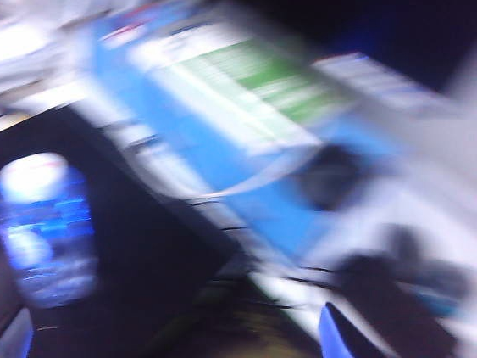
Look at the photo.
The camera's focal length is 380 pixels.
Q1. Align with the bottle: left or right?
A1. Going by the photo, left.

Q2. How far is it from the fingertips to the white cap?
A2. About 17.7 inches.

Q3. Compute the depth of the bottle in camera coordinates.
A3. About 18.2 inches.

